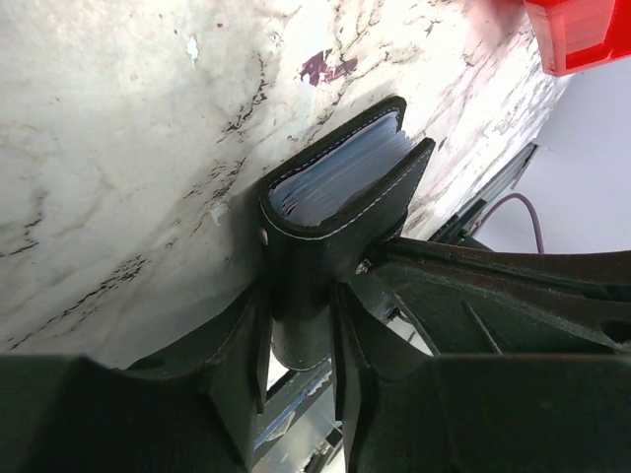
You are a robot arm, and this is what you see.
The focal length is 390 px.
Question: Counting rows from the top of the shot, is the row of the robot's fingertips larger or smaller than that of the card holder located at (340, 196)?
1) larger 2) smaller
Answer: 1)

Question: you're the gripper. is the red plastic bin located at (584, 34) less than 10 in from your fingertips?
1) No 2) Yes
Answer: 2)

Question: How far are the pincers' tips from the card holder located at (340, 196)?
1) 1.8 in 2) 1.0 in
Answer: 1)

